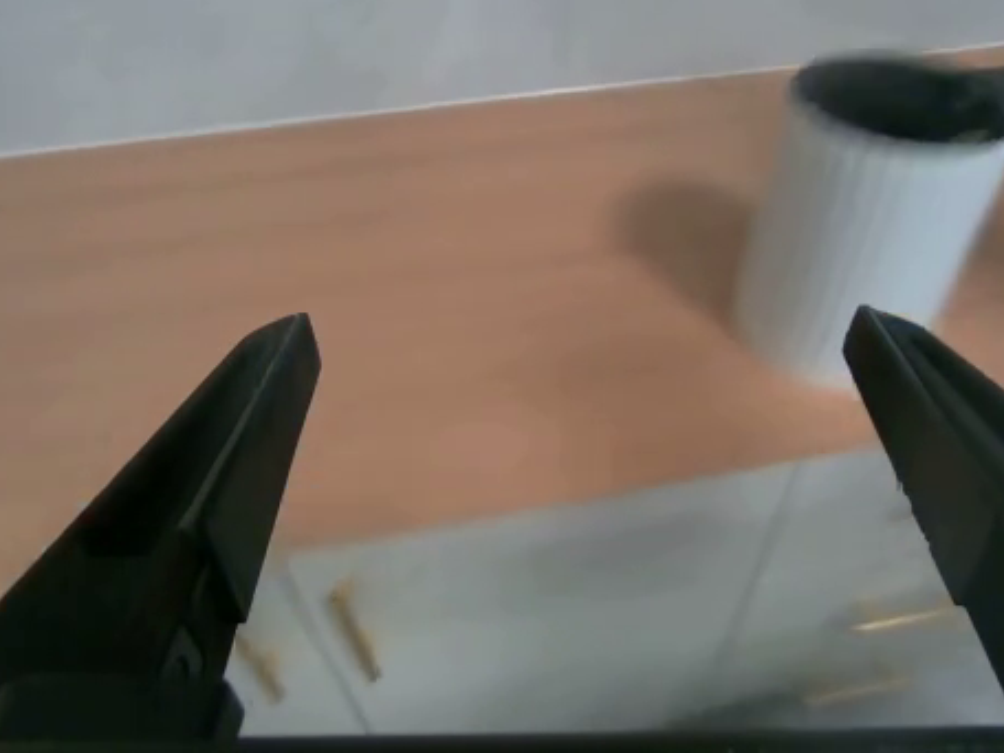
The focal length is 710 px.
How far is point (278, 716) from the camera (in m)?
0.696
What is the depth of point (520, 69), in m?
0.896
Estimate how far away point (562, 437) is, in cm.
51.5
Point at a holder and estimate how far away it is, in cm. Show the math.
Position in the image: (855, 238)
Endpoints: (785, 365), (931, 66)
Size in pixels = √((931 - 785)² + (365 - 66)²) = 333 px
Real size ≈ 22.9 cm
Depth = focal length × real size / size in pixels = 710 × 22.9 / 333 = 48.8 cm
